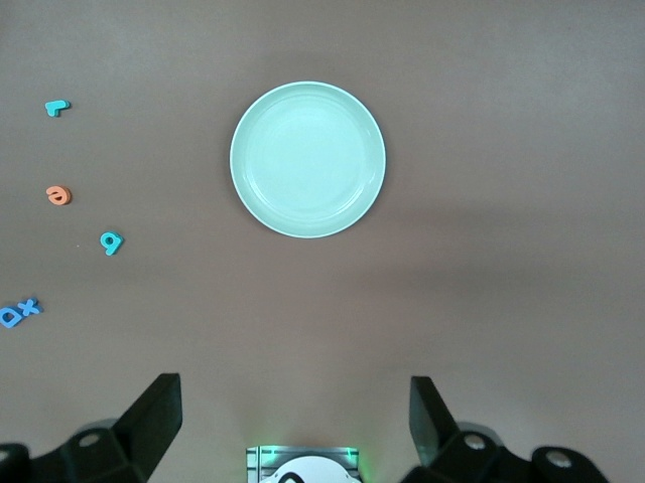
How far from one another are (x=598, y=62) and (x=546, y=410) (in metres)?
0.550

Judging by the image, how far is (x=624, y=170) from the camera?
54.1cm

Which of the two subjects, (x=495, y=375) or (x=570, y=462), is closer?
(x=570, y=462)

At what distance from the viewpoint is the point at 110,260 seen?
21.91 inches

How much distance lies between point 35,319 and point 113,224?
0.204 metres

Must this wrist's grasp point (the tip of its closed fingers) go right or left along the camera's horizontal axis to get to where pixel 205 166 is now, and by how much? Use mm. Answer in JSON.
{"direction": "left", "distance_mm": 149}

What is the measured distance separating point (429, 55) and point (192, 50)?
294 millimetres

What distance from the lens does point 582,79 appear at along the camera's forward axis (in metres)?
0.501

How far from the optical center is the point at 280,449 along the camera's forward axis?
0.676 meters

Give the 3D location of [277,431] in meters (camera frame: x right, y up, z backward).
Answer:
(-0.081, -0.322, -0.664)

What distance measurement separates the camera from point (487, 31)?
48.0 cm

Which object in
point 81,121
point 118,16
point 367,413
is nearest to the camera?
point 118,16

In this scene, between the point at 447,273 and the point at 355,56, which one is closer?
the point at 355,56

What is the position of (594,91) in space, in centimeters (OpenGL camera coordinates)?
(35.2, 20.0, -50.6)

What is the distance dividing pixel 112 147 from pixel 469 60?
473mm

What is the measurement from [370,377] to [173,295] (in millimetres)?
336

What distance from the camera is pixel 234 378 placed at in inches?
24.70

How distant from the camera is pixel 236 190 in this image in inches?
20.91

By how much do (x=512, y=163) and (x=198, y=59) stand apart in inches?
17.07

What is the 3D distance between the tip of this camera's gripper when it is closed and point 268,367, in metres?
0.486

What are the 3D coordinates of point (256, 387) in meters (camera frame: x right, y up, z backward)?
(-0.112, -0.237, -0.634)

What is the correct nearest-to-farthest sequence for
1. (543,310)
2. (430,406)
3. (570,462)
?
(570,462) < (430,406) < (543,310)

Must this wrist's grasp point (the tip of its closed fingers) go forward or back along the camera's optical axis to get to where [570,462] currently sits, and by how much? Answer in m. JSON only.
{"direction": "back", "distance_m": 0.071}

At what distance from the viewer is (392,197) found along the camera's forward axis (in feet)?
1.776

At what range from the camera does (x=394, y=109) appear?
50.5 centimetres

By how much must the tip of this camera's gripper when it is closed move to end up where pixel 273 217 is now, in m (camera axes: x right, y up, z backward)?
(-0.059, 0.094, -0.365)

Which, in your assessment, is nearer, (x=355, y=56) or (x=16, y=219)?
(x=355, y=56)
